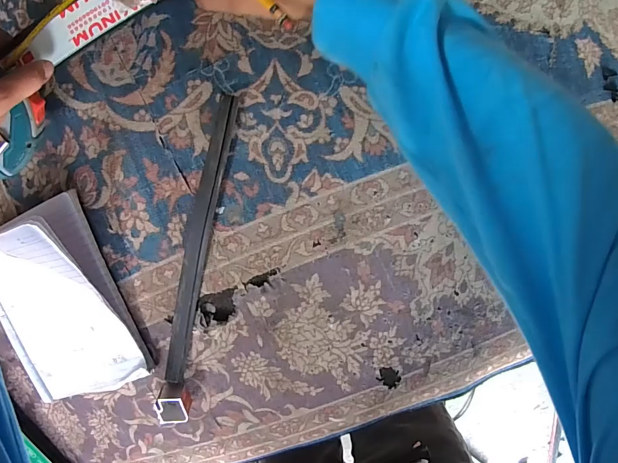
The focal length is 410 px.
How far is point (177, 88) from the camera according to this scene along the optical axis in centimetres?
31.7

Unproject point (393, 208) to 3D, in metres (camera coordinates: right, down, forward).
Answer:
(0.073, -0.021, 0.355)

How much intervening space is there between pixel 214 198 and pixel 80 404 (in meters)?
0.287

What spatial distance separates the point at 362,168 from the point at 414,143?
3.73 inches

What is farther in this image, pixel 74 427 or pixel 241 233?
pixel 74 427

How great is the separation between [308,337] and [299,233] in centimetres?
10.1

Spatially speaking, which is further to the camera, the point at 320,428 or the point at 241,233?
the point at 320,428

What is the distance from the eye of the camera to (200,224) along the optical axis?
0.338m

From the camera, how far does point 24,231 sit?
280mm

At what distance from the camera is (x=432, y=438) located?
0.486 metres

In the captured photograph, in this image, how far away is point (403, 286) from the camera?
1.225 ft

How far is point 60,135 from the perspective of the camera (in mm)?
315

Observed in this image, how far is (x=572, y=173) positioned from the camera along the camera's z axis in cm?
18.3

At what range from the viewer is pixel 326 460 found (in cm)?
57.2

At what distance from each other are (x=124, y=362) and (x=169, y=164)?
0.196 meters

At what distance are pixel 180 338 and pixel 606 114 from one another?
0.488 m

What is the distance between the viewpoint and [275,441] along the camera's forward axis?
411 mm

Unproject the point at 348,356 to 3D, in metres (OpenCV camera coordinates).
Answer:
(0.038, 0.121, 0.386)

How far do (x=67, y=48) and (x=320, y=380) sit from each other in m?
0.381

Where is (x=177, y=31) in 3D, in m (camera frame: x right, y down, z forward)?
(-0.108, -0.170, 0.304)
